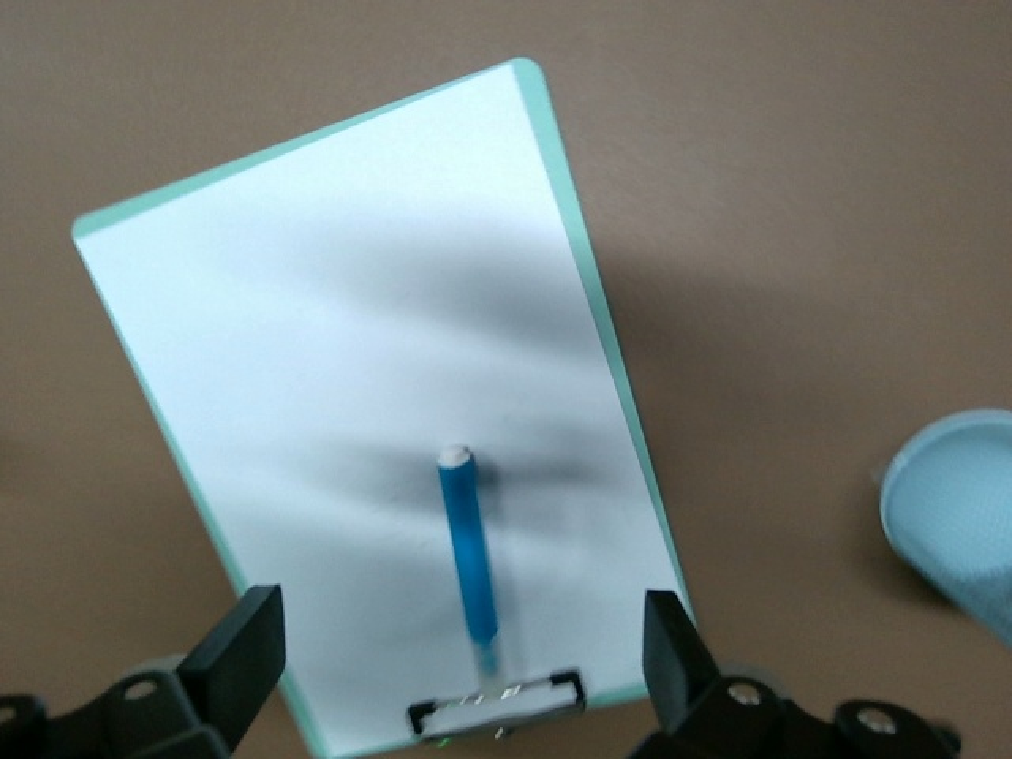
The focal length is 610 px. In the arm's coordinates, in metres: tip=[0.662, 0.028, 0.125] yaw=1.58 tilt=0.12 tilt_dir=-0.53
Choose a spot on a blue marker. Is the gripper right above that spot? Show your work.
Blue marker: at (467, 554)
Where the gripper would land: (501, 449)
Gap right in the image ~ -0.016 m
Gap up in the image ~ -0.049 m
Image right, in the arm's axes = (cos(yaw), sin(yaw)) = (cos(1.58), sin(1.58)) = (-0.009, 1.000)
Image up, in the arm's axes = (-sin(yaw), cos(yaw)) = (-1.000, -0.009)
Move = gap right * image right + gap up * image up = -0.016 * (-0.009, 1.000) + (-0.049) * (-1.000, -0.009) = (0.049, -0.016) m
Goal = tip + move = (0.662, 0.028) + (0.049, -0.016) = (0.711, 0.012) m
Length of the move = sqrt(0.049**2 + (-0.016)**2) = 0.052 m
Lined up (within 0.02 m)? 0.052 >= 0.02, so no
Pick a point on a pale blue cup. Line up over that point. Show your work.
Pale blue cup: at (959, 508)
Where the gripper would land: (501, 449)
Gap right in the image ~ 0.181 m
Gap up in the image ~ -0.007 m
Image right, in the arm's axes = (cos(yaw), sin(yaw)) = (cos(1.58), sin(1.58)) = (-0.009, 1.000)
Image up, in the arm's axes = (-sin(yaw), cos(yaw)) = (-1.000, -0.009)
Move = gap right * image right + gap up * image up = 0.181 * (-0.009, 1.000) + (-0.007) * (-1.000, -0.009) = (0.005, 0.181) m
Goal = tip + move = (0.662, 0.028) + (0.005, 0.181) = (0.667, 0.209) m
Length of the move = sqrt(0.005**2 + 0.181**2) = 0.181 m
Lined up already (within 0.02 m)? 0.181 >= 0.02, so no
